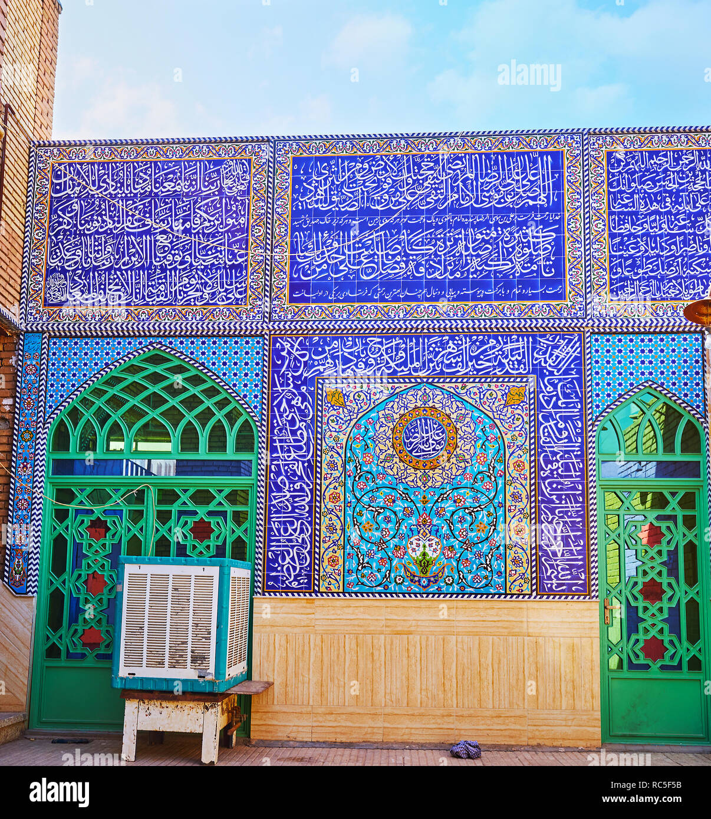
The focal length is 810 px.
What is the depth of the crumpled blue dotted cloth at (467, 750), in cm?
600.0
